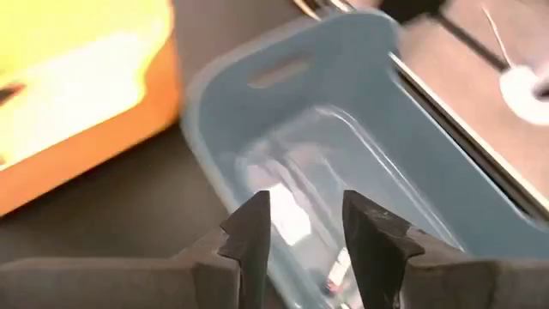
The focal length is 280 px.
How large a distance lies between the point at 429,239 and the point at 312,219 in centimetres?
21.4

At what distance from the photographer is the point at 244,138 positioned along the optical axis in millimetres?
297

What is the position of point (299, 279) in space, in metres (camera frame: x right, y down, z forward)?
(0.022, 0.113, 0.253)

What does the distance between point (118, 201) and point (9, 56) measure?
239 mm

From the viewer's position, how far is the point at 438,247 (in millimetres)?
62

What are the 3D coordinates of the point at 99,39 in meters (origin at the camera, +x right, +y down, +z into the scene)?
(-0.230, -0.152, 0.359)

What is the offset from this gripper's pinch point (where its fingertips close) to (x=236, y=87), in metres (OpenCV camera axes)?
(-0.044, -0.076, 0.123)

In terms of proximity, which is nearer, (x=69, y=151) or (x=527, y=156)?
(x=69, y=151)

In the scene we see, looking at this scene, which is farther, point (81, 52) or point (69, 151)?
point (81, 52)

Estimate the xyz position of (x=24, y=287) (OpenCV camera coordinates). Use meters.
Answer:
(-0.032, 0.017, 0.035)

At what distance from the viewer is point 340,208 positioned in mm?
282

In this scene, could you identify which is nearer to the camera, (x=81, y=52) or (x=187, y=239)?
(x=187, y=239)

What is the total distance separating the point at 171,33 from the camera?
358mm

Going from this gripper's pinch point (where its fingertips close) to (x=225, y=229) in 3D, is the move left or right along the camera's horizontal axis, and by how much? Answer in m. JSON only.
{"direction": "left", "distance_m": 0.024}

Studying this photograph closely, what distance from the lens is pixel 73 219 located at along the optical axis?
264 millimetres

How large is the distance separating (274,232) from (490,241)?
0.201 meters

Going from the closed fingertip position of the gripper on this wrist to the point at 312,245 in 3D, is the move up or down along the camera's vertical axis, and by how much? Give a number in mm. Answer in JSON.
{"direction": "down", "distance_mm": 67}

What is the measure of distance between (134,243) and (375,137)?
0.272 meters

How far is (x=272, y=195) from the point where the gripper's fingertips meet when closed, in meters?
0.177

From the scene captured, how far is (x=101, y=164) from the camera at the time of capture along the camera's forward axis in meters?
0.287

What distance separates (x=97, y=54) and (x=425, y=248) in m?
0.414

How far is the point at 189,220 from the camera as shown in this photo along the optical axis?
26.8 cm

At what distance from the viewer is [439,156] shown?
26.9 cm

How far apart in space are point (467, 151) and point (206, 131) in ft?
0.924

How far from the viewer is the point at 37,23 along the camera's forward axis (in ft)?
1.122
